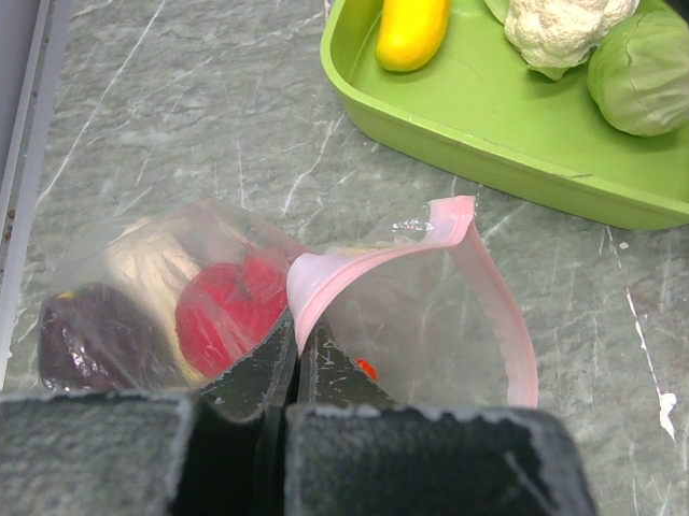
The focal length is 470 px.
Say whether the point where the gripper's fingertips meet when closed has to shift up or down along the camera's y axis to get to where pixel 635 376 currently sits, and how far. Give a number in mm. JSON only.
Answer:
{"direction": "down", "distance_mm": 72}

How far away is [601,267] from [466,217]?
29.8cm

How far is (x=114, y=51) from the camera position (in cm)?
47.5

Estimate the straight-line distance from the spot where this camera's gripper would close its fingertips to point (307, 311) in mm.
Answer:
32

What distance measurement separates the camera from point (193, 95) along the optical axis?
0.453 m

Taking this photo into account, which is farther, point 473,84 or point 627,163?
point 473,84

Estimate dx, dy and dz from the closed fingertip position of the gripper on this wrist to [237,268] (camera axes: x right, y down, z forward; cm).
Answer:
(-7.0, -1.1, 20.1)

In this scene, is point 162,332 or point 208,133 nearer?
point 162,332

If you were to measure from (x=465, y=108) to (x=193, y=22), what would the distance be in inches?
11.85

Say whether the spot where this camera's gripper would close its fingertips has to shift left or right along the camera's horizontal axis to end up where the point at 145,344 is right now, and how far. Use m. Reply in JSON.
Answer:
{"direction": "left", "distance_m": 0.133}

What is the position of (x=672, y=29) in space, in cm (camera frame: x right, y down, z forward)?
(25.1, -17.5, 36.3)

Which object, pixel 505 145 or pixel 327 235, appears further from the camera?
pixel 505 145

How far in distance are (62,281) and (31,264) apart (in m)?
0.041

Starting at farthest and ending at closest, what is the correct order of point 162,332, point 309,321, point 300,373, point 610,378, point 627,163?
point 627,163 → point 610,378 → point 162,332 → point 309,321 → point 300,373

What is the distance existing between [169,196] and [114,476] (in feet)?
1.361

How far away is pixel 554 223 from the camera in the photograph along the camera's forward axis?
0.405 metres

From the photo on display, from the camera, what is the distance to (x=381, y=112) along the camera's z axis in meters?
0.349

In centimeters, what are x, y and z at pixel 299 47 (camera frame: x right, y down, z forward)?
(-4.6, -21.6, 47.5)

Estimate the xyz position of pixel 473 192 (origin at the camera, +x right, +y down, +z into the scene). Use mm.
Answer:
(113, -57, 415)

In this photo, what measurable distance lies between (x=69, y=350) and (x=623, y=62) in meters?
0.486

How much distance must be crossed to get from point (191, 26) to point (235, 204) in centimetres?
22.4

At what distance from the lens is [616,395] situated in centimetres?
35.3

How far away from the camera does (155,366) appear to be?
0.326 meters

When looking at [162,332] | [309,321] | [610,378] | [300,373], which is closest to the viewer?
[300,373]

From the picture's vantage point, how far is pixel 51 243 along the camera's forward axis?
1.299 ft

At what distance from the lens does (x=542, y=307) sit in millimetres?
378

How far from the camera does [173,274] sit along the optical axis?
1.146 feet
